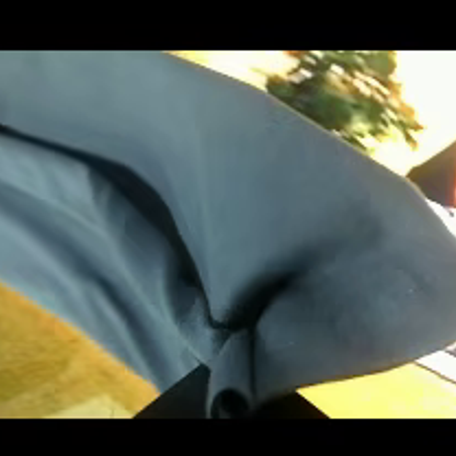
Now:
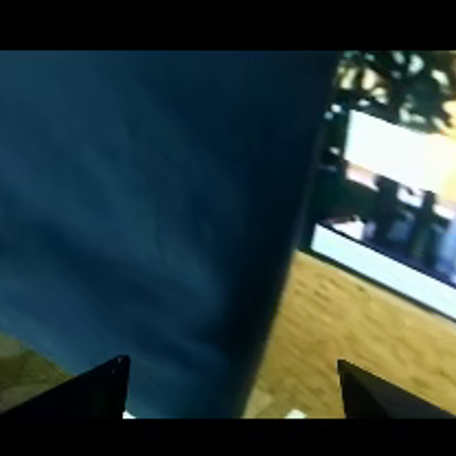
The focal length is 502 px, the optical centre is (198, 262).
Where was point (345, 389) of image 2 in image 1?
on the gripper
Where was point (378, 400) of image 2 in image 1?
on the gripper
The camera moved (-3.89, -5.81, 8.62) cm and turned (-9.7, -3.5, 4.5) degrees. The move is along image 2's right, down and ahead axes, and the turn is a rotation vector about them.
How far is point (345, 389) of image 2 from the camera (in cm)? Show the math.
Match in image 1: it moves with the camera, so can't triangulate
Estimated depth ≈ 18.3 cm
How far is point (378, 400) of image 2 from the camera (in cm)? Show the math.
Match in image 1: it moves with the camera, so can't triangulate
Estimated depth ≈ 15.3 cm
